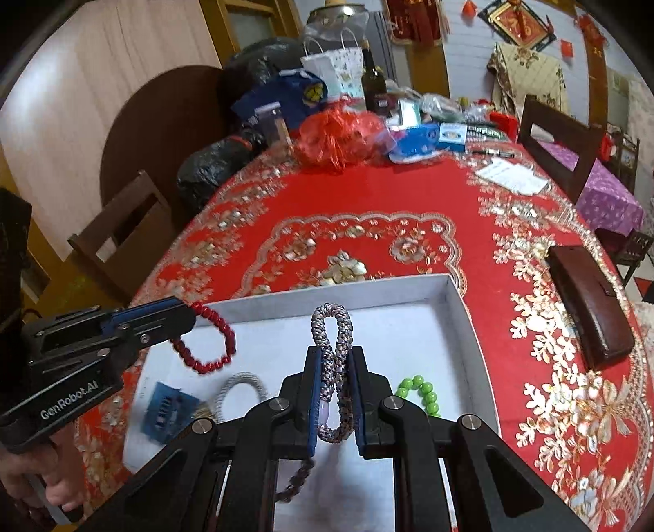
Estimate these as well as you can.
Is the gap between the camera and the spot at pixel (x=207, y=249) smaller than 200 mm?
no
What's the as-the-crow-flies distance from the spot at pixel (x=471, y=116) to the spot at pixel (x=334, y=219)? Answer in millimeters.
751 mm
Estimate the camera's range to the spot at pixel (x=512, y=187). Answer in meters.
0.350 m
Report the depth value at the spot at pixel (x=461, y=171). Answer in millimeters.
415 mm
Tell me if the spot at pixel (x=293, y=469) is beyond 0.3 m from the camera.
no
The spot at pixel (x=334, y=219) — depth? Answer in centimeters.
38.0 cm
